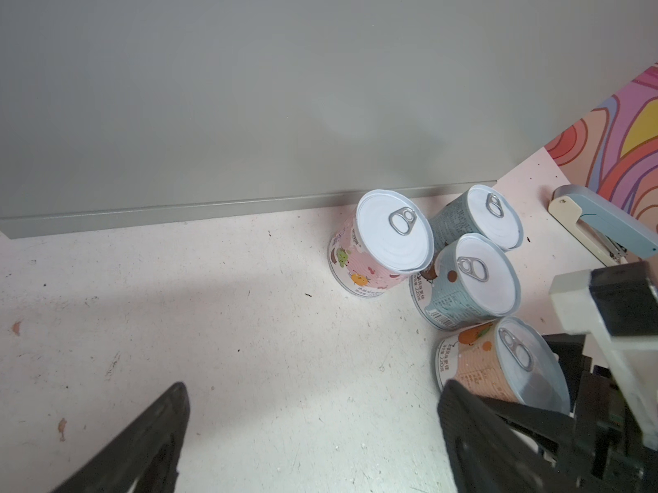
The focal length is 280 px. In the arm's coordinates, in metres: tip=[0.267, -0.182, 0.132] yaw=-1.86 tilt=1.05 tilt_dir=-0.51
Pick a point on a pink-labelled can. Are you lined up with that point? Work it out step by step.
Pink-labelled can: pixel (381, 247)
Spot straight below the gripper: (247, 412)
Gap right in the picture: about 0.083 m
Gap up in the picture: about 0.105 m
Picture right, in the arm's axes = (cos(yaw), sin(yaw)) = (cos(-1.86), sin(-1.86)) = (-0.285, -0.958)
Picture up, in the arm's axes = (-sin(yaw), cos(yaw)) = (0.958, -0.285)
Move = gap right * picture right + gap up * picture up = 0.083 * (-0.285, -0.958) + 0.105 * (0.958, -0.285) = (0.077, -0.109) m
Target = tip + move = (0.267, -0.182) + (0.077, -0.109) = (0.344, -0.291) m
Distance to move = sqrt(0.077^2 + (-0.109)^2) = 0.133 m
Lined up (within 0.02 m)? 0.133 >= 0.02, so no
